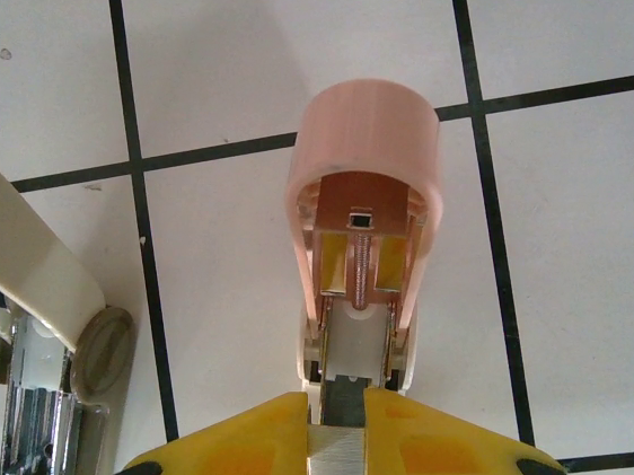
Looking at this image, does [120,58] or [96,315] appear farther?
[120,58]

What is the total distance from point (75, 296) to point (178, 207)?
0.039 meters

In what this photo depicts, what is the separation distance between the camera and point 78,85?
137 millimetres

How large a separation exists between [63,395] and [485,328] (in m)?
0.112

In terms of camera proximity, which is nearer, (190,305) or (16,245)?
(16,245)

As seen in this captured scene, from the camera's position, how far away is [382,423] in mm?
73

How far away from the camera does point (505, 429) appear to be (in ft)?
0.390

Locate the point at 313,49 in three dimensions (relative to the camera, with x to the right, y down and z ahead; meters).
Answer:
(-0.001, -0.054, 0.130)

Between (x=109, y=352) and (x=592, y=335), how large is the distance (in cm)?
13.0

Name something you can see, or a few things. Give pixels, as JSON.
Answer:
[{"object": "stapler", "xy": [364, 203]}]

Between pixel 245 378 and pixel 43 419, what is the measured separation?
0.053 metres

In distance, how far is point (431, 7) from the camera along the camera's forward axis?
0.126 meters

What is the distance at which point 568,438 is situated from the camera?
117mm

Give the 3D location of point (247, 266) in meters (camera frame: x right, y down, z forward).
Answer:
(-0.020, 0.008, 0.129)

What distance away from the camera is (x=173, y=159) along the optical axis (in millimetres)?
133

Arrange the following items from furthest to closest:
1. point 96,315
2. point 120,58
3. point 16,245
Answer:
point 120,58
point 96,315
point 16,245

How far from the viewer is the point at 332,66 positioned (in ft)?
0.423

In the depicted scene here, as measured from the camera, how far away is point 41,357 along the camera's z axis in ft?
0.367
